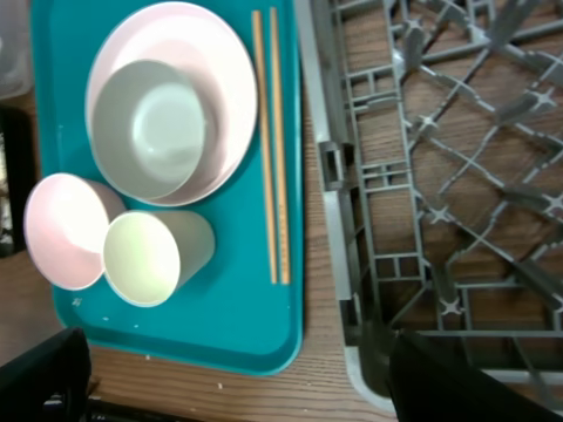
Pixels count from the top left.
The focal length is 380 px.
<question>Along the gripper's pointing direction, how far is the fingertip plane from the teal tray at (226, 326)?</question>
<answer>8.7 inches.</answer>
<question>Report the distance the cup at (160, 244) lies ahead of the fingertips along the gripper's heading.</question>
<answer>8.2 inches.</answer>
<question>Give the two-axis move, ignoring depth, that centers the gripper on the pale plate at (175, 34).</question>
<answer>2.4 inches left, 2.9 inches up.</answer>
